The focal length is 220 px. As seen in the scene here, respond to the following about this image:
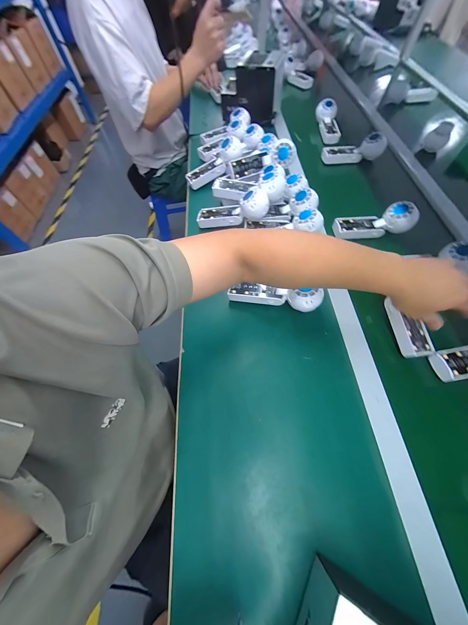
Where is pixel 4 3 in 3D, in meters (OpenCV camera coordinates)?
(-1.468, -1.974, 1.401)

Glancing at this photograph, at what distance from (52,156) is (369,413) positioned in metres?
2.587

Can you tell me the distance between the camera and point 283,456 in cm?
36.1

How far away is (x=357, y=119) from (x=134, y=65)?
115.6 centimetres

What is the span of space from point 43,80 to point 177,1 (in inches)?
42.27

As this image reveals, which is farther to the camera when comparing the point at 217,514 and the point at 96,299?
the point at 217,514

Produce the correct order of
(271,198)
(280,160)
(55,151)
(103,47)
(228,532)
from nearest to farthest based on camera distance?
(228,532), (271,198), (280,160), (103,47), (55,151)

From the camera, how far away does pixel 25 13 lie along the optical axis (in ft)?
4.803

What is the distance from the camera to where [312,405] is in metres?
0.392

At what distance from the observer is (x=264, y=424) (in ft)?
1.301

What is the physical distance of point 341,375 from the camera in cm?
39.1

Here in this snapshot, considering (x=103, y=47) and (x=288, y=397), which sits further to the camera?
(x=103, y=47)

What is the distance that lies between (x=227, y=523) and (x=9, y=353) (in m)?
0.350

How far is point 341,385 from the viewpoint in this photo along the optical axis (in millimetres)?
387

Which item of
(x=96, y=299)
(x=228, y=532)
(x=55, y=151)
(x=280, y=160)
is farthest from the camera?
(x=55, y=151)

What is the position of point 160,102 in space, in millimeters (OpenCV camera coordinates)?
(-226, -652, 680)

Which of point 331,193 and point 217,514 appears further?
point 331,193

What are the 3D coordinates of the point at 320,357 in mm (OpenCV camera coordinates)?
(161, 84, 409)

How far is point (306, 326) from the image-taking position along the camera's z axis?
0.416 meters

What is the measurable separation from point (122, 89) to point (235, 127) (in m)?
0.341

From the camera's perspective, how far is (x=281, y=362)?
0.427m

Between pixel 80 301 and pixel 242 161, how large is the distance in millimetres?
551

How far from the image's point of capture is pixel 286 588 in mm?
265
